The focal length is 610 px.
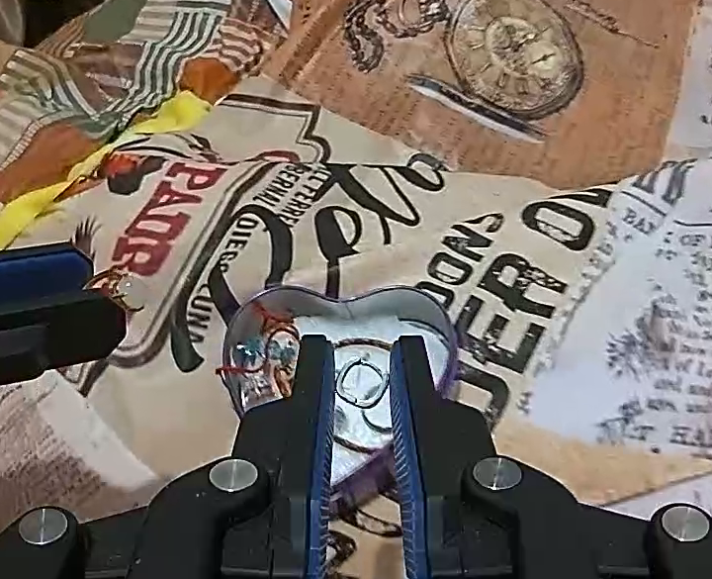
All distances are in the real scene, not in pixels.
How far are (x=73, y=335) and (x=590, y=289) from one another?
24.9 centimetres

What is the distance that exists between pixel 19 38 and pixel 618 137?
170.7cm

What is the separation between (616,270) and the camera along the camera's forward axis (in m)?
0.306

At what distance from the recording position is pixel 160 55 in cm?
87.7

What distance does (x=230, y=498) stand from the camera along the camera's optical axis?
7.8 cm

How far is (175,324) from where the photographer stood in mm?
315

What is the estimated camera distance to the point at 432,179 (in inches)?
16.22

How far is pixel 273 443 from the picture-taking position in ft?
0.303

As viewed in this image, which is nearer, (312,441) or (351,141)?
(312,441)

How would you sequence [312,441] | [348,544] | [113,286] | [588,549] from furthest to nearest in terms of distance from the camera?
1. [113,286]
2. [348,544]
3. [312,441]
4. [588,549]

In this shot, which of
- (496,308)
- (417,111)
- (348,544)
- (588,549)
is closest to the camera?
(588,549)

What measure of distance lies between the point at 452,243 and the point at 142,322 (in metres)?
0.168

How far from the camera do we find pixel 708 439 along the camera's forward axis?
21.6 cm

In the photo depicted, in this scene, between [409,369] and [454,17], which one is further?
[454,17]

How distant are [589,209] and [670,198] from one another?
0.190ft

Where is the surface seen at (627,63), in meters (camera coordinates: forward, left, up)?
(0.507, -0.258, 0.205)

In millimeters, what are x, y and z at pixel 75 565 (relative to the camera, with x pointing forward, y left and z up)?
(67, 35, -36)

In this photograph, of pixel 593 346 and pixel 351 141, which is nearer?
pixel 593 346

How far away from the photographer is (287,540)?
75 mm

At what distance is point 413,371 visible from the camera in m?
0.109

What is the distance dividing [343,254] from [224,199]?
7.8 cm

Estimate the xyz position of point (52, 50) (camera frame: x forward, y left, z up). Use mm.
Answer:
(983, 573, 431)

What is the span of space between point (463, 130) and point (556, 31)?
152 millimetres
